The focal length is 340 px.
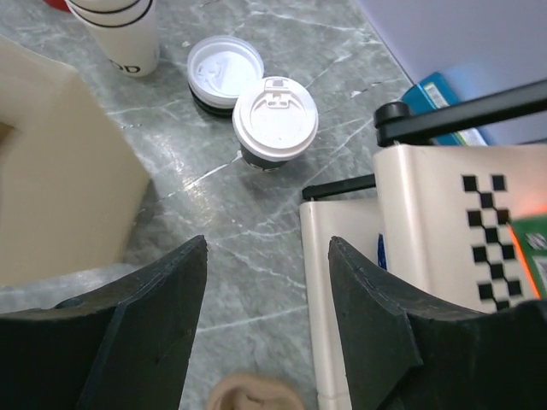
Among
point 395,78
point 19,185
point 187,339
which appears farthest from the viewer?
point 395,78

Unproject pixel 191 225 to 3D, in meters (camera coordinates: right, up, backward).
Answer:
(-0.110, -0.029, -0.421)

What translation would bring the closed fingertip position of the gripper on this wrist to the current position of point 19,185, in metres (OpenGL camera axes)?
(-0.129, 0.027, -0.021)

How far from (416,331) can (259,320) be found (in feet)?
1.252

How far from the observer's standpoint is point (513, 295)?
0.226m

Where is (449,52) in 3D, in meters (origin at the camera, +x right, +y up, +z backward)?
(0.232, 0.205, -0.453)

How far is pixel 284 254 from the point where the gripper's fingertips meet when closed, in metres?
0.289

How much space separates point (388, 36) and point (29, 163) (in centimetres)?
52.1

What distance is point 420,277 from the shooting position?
21.2 cm

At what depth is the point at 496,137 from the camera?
0.469m

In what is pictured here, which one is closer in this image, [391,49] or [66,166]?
[66,166]

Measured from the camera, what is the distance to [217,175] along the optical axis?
44.0 centimetres

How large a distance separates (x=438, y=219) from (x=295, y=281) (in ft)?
0.796

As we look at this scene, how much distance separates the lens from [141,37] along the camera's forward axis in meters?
0.373

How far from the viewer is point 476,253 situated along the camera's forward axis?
0.225m

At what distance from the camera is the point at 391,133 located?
0.756 ft

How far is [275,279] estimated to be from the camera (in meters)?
0.426

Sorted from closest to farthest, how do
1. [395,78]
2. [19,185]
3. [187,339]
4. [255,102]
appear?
[187,339] → [19,185] → [255,102] → [395,78]

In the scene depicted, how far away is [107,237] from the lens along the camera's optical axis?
32.8 centimetres

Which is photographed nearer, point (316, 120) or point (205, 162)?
point (316, 120)

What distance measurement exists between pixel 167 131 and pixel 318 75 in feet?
0.756

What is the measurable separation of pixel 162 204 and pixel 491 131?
1.510 ft

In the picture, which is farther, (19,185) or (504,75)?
(504,75)

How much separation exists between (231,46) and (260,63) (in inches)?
1.79

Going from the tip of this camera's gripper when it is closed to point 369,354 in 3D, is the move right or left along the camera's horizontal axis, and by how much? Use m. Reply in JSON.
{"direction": "right", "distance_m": 0.027}

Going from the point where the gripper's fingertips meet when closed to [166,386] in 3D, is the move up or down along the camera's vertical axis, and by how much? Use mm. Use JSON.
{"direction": "down", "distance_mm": 34}

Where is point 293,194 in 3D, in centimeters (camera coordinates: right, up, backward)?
(1.8, 1.2, -45.2)
